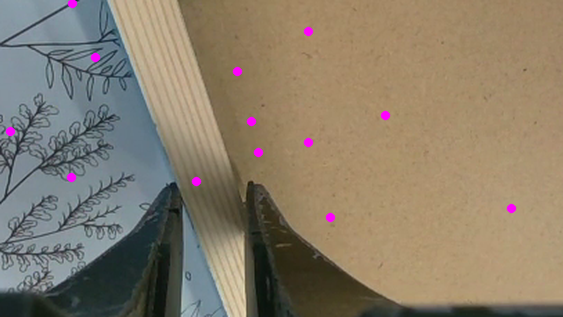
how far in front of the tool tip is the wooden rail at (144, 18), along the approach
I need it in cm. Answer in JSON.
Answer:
{"result_cm": 1.7}
